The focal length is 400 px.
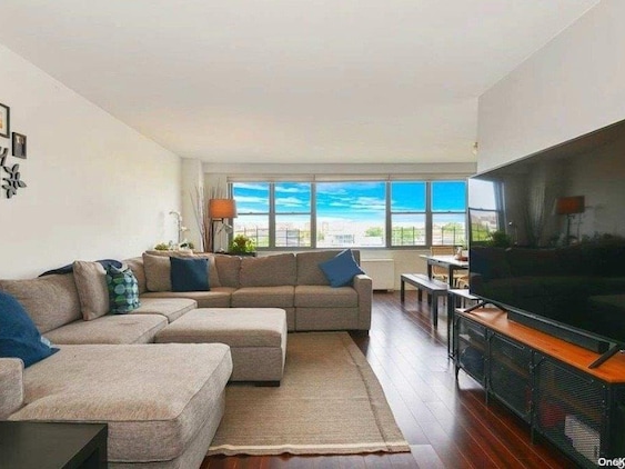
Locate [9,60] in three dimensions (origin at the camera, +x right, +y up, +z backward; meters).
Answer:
(-2.13, 1.22, -2.83)

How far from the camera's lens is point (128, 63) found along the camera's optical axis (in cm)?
300

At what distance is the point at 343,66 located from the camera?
3.01m

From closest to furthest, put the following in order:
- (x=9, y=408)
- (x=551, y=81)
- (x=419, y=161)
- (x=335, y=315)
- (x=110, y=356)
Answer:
1. (x=9, y=408)
2. (x=110, y=356)
3. (x=551, y=81)
4. (x=335, y=315)
5. (x=419, y=161)

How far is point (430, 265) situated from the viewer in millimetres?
6362

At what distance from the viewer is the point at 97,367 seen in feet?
6.37

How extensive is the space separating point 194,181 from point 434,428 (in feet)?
19.1

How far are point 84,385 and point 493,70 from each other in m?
3.32

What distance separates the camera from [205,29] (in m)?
2.48

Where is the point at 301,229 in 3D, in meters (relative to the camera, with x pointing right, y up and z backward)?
(-0.21, 0.09, -7.57)

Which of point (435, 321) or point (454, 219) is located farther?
point (454, 219)

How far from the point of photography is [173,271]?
4555 mm

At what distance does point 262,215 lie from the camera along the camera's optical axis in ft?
24.7

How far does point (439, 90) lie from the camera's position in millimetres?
3543

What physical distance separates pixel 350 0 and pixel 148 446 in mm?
2301

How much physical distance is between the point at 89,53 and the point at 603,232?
333cm

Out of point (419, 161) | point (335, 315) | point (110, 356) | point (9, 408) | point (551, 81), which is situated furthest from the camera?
point (419, 161)

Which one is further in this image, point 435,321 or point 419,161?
point 419,161

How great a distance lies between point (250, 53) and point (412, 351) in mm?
2894

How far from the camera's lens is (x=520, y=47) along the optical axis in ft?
8.82

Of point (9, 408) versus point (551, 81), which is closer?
point (9, 408)

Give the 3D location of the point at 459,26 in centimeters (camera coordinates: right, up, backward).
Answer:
(89, 126, -242)

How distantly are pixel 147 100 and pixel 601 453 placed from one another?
415 centimetres
